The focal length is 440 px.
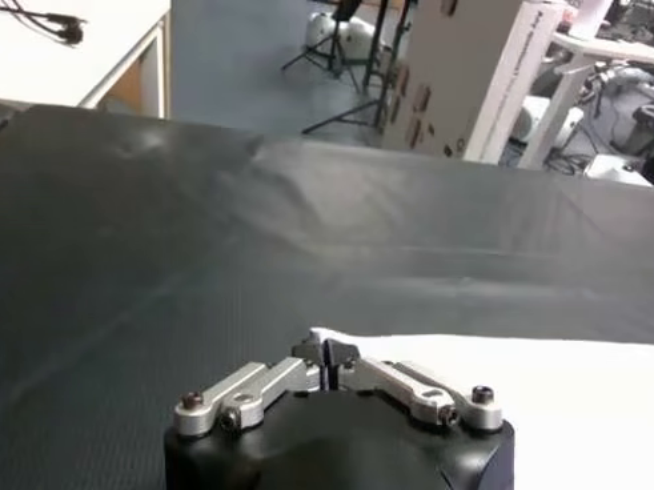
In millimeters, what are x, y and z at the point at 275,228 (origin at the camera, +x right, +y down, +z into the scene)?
(-37, -12, 311)

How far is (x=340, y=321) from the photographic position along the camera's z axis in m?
0.256

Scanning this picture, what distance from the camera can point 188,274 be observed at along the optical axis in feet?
0.856

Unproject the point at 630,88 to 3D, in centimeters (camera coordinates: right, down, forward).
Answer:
(255.5, -131.6, 377.1)

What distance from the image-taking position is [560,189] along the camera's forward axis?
442 mm

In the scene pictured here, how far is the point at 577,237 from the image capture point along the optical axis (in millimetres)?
378

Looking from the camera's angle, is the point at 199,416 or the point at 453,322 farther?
the point at 453,322

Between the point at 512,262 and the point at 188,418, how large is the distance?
0.873 ft

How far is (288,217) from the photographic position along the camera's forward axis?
0.324 meters

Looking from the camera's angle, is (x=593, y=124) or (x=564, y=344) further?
(x=593, y=124)

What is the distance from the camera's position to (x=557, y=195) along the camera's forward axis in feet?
1.420

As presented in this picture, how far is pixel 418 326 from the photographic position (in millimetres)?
264

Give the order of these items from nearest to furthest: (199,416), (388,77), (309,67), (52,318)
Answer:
(199,416)
(52,318)
(388,77)
(309,67)

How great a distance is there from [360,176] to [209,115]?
2159mm

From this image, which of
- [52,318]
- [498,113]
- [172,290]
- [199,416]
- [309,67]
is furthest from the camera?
[309,67]

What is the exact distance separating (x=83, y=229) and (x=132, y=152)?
10.5 centimetres

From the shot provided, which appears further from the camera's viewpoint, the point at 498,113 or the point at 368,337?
the point at 498,113

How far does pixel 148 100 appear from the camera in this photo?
3.007 ft

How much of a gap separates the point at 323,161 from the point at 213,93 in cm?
242.3

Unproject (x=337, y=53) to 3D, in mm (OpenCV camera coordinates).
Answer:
(75, -1388, 3181)

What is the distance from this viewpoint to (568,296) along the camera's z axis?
31.4cm

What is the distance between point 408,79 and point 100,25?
1255 millimetres

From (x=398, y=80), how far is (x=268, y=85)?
1308 millimetres
